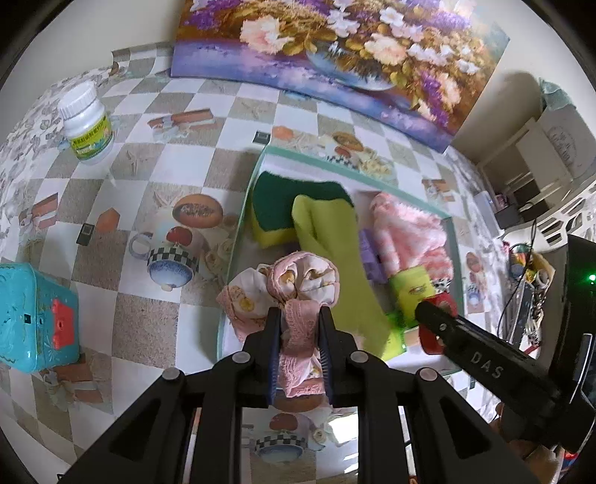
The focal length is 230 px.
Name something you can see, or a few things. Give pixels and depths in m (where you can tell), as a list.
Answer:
- fluffy pink cloth [405,234]: 0.221 m
- bunched pink printed cloth [298,282]: 0.121 m
- white pill bottle [87,124]
- shallow green-rimmed tray [361,190]: 0.278 m
- teal box [33,317]
- lime cloth [331,245]: 0.180 m

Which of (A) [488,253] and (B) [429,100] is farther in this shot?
(A) [488,253]

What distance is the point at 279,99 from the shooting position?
0.310 m

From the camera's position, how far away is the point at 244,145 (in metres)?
0.258

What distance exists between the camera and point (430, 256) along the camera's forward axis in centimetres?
24.2

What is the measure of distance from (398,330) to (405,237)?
9.6cm

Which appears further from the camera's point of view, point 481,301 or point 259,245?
point 481,301

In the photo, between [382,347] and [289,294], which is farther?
[382,347]

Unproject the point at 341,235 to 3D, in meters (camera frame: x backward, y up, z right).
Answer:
(-0.187, 0.017, 0.037)

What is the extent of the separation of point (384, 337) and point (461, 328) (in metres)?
0.076

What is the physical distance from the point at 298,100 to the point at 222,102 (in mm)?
128

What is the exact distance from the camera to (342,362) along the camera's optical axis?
0.077m

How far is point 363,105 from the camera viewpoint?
1.140 feet

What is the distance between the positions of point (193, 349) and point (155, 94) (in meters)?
0.380

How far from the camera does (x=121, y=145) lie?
0.680 feet

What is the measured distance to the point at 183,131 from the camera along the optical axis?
0.240 metres

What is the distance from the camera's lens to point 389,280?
0.752 ft

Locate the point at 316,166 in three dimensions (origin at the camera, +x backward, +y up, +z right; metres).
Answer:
(-0.254, 0.105, 0.022)
